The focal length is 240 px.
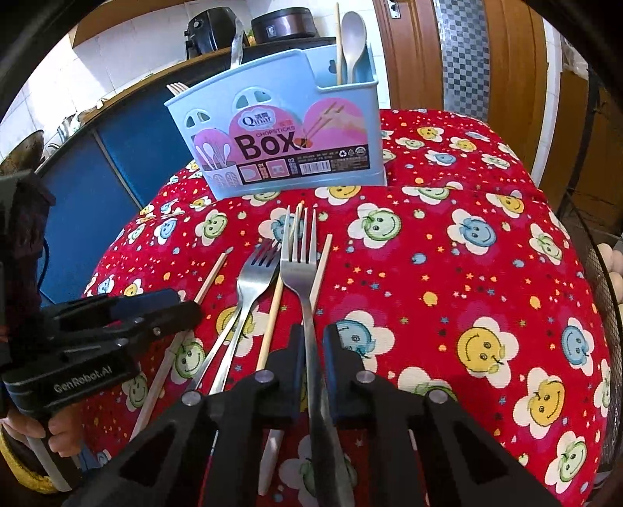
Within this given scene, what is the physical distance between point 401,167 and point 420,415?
24.2cm

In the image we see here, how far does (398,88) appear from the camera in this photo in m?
0.927

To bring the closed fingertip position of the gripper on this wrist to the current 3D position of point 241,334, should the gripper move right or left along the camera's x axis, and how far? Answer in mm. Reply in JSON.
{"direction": "left", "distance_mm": 45}

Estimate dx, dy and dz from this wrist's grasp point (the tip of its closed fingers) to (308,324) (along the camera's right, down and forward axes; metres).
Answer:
(-0.003, -0.006, 0.005)

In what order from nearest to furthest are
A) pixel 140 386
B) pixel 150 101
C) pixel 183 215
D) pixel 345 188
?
pixel 140 386, pixel 345 188, pixel 183 215, pixel 150 101

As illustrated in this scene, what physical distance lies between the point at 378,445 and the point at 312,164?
20.1 centimetres

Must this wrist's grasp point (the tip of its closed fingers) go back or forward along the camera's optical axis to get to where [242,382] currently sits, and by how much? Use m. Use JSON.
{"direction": "back", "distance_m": 0.057}

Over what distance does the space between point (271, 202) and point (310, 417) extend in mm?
174

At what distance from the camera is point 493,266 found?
0.405 feet

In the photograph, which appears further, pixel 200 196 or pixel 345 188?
pixel 200 196

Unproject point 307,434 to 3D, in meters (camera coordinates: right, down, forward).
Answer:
(-0.003, 0.081, 0.099)

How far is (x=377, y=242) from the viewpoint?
0.527 feet

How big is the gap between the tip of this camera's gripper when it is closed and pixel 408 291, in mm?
61

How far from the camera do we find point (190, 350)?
14.1 cm

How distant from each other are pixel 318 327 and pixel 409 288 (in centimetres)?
5.8

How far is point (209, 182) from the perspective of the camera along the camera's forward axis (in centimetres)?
23.1

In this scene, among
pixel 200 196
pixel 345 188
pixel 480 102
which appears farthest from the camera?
pixel 480 102

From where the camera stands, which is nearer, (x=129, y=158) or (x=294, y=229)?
(x=294, y=229)

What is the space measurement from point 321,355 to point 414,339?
0.051 m

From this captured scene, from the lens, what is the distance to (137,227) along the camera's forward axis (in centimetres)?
27.0

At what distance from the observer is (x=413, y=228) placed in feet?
0.509

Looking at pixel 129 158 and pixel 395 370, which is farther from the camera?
pixel 129 158

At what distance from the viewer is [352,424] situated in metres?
0.065

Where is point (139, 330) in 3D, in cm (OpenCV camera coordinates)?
(-9.5, 3.3, 10.3)

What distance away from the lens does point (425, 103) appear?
921mm

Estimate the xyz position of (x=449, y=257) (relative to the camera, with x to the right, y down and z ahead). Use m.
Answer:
(0.089, -0.009, 0.138)

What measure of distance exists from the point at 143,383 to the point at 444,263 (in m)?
0.228
